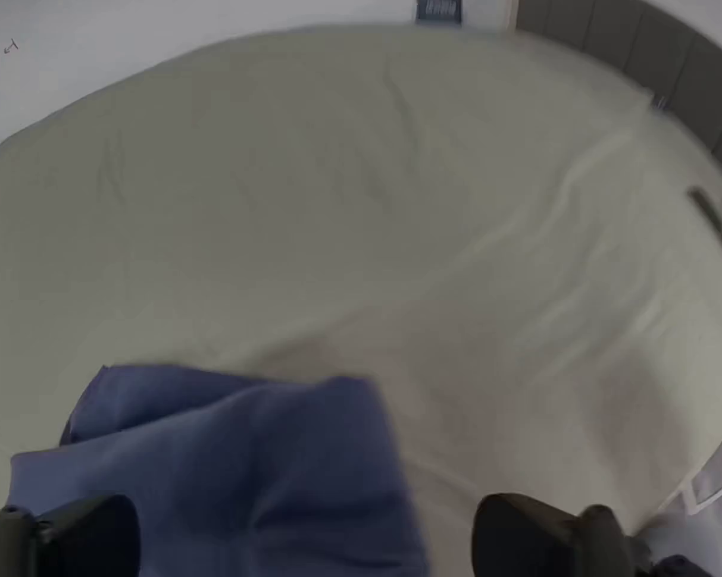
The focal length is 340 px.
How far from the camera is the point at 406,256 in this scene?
0.273 metres

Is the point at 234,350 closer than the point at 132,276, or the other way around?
the point at 234,350

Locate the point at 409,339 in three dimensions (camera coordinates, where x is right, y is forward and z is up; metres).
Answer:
(0.034, 0.227, -0.034)

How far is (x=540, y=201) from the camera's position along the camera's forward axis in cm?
34.4

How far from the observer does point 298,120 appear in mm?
414

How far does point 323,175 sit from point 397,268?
5.40 inches

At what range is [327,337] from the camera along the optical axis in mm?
223

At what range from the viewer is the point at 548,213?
334mm

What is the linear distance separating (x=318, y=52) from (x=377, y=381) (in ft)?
2.596

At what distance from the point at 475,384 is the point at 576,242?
212mm

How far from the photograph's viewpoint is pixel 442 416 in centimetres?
19.7

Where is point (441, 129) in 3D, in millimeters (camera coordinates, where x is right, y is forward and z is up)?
(110, 417, 210)

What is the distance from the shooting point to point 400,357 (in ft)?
0.718

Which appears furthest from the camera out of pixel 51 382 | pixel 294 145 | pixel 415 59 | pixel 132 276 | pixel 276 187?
pixel 415 59

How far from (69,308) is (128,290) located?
0.207 feet

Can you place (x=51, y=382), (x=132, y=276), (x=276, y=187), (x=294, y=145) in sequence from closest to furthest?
1. (x=51, y=382)
2. (x=132, y=276)
3. (x=276, y=187)
4. (x=294, y=145)

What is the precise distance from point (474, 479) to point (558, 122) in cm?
59.1

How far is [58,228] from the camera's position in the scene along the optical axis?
0.920 ft

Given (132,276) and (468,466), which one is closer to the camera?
(468,466)

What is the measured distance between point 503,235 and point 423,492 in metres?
0.232

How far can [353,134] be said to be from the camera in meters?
0.390

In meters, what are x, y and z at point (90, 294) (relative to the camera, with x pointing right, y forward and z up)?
(-0.229, 0.227, 0.003)

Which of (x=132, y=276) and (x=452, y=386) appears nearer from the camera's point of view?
(x=452, y=386)
